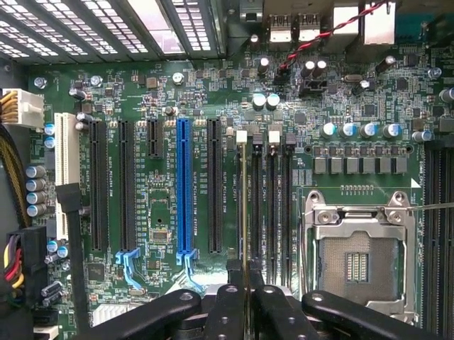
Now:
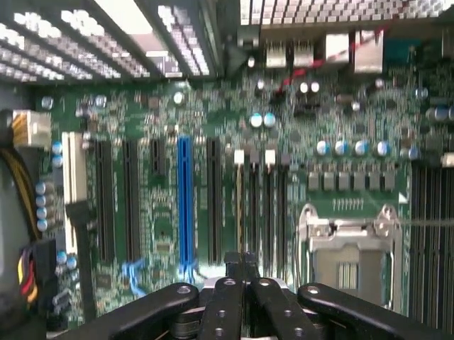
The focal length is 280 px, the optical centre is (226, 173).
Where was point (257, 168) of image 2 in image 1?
[261, 150]
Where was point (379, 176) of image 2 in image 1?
[390, 159]
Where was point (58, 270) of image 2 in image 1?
[48, 259]
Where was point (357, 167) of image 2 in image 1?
[367, 150]
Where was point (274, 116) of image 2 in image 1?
[279, 96]
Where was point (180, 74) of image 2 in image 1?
[180, 52]
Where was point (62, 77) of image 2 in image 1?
[56, 54]
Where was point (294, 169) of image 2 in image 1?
[299, 152]
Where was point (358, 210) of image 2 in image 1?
[368, 196]
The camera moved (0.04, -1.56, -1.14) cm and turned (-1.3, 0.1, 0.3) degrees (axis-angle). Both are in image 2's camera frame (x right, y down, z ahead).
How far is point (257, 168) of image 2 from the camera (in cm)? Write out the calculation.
Same point in image 1: (261, 150)
Lens distortion: small
Without the rotation = (261, 150) rotated by (1.3, -0.1, -0.3) degrees = (260, 143)
Disparity in y = 143 − 168 = -25 px
Pixels from centre = 143 − 173 = -30 px
Depth = (focal length × move down − pixels from centre × move ahead) / disparity = (280 × (-1.56) − (-30) × (-1.14)) / (-25) = (-436.8 − 34.2) / (-25) = -471 / (-25) = 18.8 cm
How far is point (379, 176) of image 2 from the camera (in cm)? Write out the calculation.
Same point in image 1: (390, 159)
Lens distortion: small
Without the rotation = (390, 159) rotated by (1.3, -0.1, -0.3) degrees = (389, 152)
Disparity in y = 152 − 176 = -24 px
Pixels from centre = 152 − 173 = -21 px
Depth = (focal length × move down − pixels from centre × move ahead) / disparity = (280 × (-1.56) − (-21) × (-1.14)) / (-24) = (-436.8 − 23.94) / (-24) = -460.74 / (-24) = 19.2 cm
